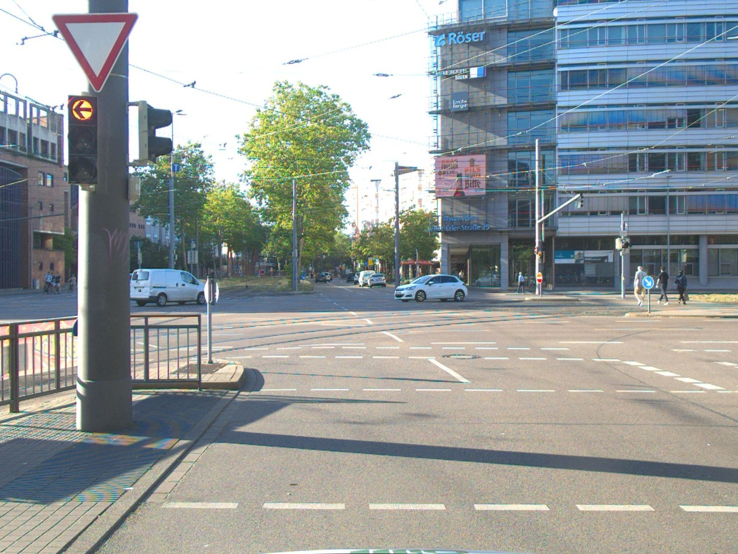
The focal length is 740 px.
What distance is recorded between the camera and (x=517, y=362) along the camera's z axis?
13155 millimetres

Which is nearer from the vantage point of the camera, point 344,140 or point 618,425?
point 618,425

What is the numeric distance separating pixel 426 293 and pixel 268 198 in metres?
29.1

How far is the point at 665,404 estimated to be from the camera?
902 centimetres

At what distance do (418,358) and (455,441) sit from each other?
22.7ft

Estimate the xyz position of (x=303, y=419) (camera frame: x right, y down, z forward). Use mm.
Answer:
(-705, 1464, 8030)

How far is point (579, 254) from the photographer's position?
62.4 meters

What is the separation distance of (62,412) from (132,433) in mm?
1662

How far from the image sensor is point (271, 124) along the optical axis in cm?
6971

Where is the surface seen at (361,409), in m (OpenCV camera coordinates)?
(-0.08, 1.45, 8.54)

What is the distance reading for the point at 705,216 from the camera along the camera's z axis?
59042 mm

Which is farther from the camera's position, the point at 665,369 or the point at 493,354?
the point at 493,354

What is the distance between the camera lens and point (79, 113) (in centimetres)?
699

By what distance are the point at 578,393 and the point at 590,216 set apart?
5275 cm

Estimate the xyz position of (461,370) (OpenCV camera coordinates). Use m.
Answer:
(1.49, 1.44, 12.00)

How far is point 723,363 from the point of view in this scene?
13.3 meters

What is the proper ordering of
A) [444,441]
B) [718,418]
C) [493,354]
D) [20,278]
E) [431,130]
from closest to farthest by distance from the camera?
1. [444,441]
2. [718,418]
3. [493,354]
4. [431,130]
5. [20,278]

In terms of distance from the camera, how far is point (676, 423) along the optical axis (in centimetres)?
790

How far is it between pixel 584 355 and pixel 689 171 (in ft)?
165

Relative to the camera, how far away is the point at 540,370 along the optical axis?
12.3m

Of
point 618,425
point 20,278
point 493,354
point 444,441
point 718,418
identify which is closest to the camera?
point 444,441

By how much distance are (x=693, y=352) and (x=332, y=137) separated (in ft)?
185

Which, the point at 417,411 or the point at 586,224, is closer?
the point at 417,411
